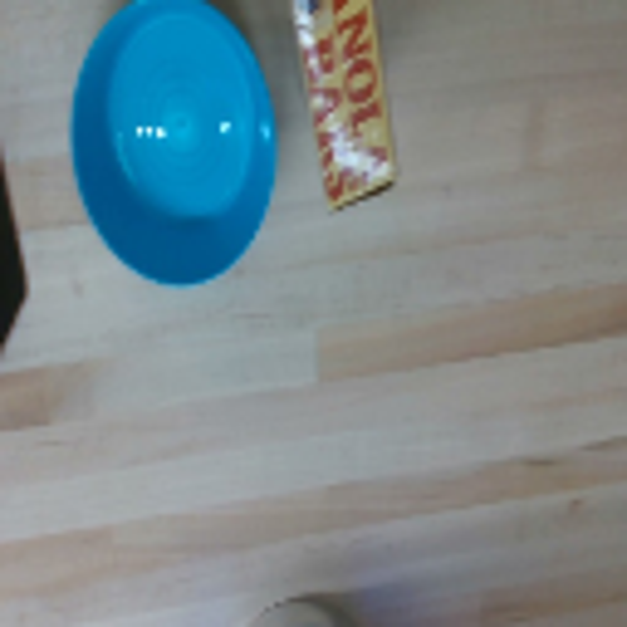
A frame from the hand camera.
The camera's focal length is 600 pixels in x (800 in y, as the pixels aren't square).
In this image, the depth of point (492, 262) is roughly 44.5 centimetres.
The distance from the camera to point (217, 516) is 49.2 centimetres.
In camera coordinates, point (423, 296) has a depth of 44.9 centimetres.
Measured from the camera, point (516, 384) is 48.4 centimetres away.
The picture puts point (590, 227) at a depth of 44.6 centimetres.
A straight line from point (423, 296) to point (492, 262) would be 5.3 centimetres long.
Point (600, 90) is at a depth of 41.3 centimetres.
